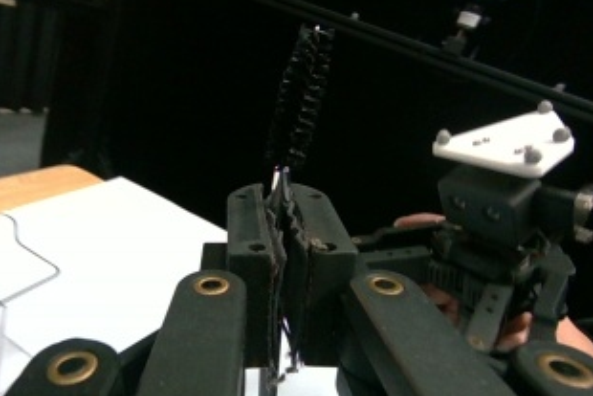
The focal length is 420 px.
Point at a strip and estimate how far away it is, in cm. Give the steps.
Pixel: (299, 96)
Opposite edges: (277, 91), (322, 102)
Span in pixels = √((322 − 277)² + (102 − 91)²) = 46 px
True span ≈ 1.1 cm
Distance = focal length × true span ÷ span in pixels = 420 × 1.1 ÷ 46 = 10.0 cm
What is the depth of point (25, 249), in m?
0.285
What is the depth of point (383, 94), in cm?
109.6
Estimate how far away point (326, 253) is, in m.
0.077
